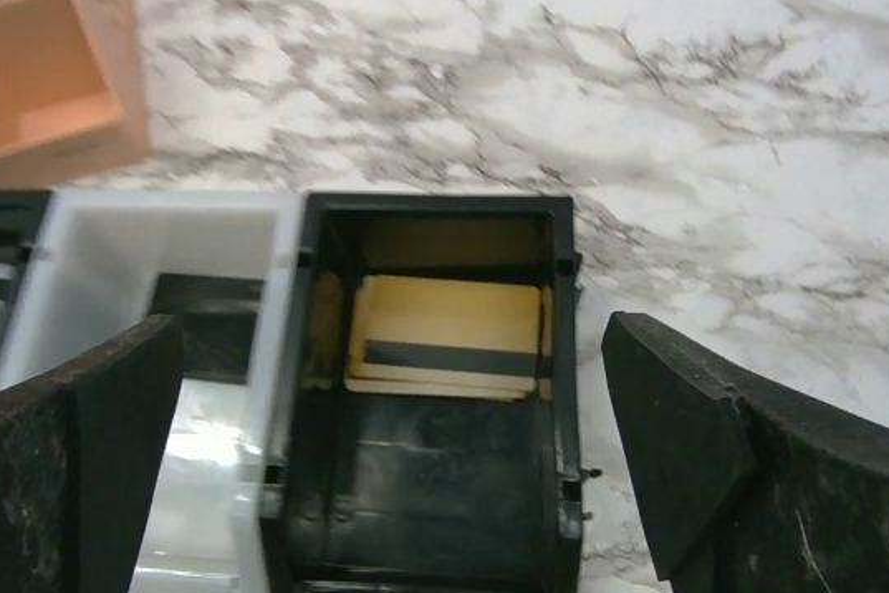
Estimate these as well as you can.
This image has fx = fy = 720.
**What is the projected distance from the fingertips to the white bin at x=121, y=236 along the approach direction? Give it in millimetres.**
147 mm

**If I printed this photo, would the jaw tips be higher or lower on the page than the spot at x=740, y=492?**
higher

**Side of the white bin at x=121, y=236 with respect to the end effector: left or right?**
left

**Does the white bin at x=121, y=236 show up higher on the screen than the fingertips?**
yes

